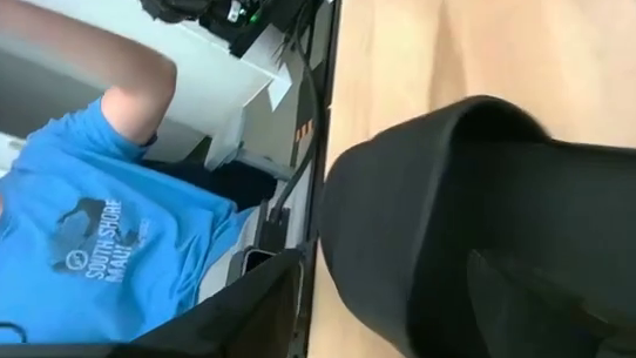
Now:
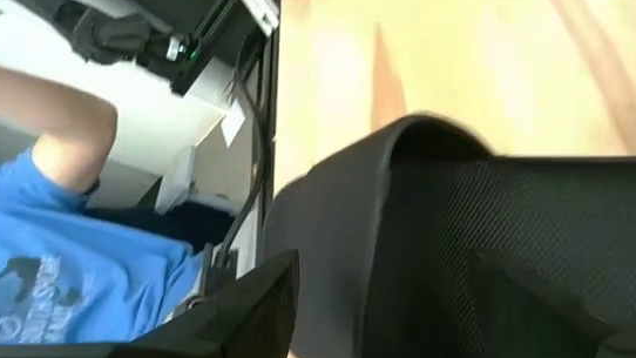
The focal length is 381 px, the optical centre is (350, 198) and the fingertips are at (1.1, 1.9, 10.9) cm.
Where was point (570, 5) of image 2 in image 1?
out of view
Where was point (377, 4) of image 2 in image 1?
out of view
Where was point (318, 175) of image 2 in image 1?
[382, 143]
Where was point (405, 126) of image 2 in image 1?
[467, 106]
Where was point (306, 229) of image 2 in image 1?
[363, 197]
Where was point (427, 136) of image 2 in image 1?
[488, 118]
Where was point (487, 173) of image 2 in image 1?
[545, 158]
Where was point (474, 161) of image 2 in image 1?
[535, 144]
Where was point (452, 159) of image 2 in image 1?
[513, 140]
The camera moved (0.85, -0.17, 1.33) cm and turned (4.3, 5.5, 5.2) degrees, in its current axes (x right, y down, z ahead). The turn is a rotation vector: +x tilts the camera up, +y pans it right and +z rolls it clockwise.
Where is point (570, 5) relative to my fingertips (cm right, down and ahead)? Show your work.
Same point in image 1: out of view, so can't triangulate
Depth ≈ 15.9 cm
Right of the camera ≈ 9.3 cm
Down from the camera ≈ -8.2 cm
Offset = (right, down, depth) - fingertips = (9.3, -8.2, 15.9) - (1.1, 1.9, 10.9) = (8.2, -10.1, 5.0) cm
Between the fingers? no
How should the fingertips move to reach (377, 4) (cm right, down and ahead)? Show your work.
Same point in image 1: out of view, so can't triangulate
Depth ≈ 27.2 cm
Right of the camera ≈ 1.9 cm
Down from the camera ≈ -14.0 cm
Offset = (right, down, depth) - fingertips = (1.9, -14.0, 27.2) - (1.1, 1.9, 10.9) = (0.8, -15.9, 16.3) cm
Between the fingers? no
